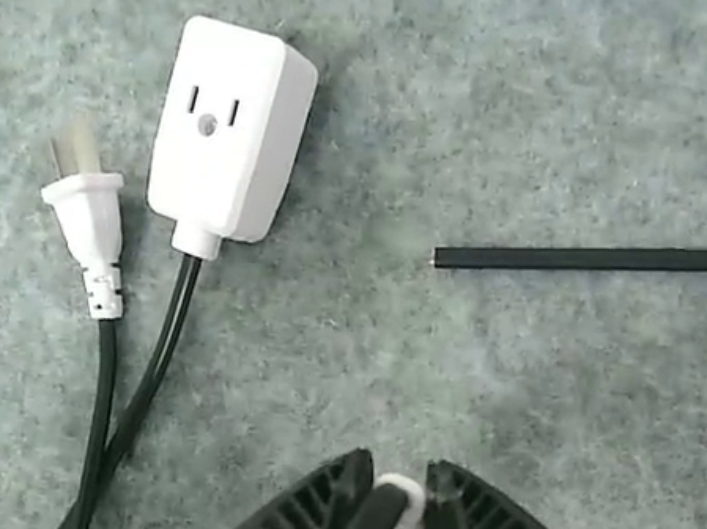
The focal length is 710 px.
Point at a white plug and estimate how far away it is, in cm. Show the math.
Location: (241, 87)
Edges: (196, 255), (256, 31)
Size in the image = sqrt((256 - 196)^2 + (255 - 31)^2) = 232 px
Real size ≈ 6.0 cm
Distance from the camera = focal length * real size / size in the image = 710 * 6.0 / 232 = 18.4 cm
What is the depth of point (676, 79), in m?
0.184
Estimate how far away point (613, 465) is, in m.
0.179
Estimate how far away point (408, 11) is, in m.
0.211
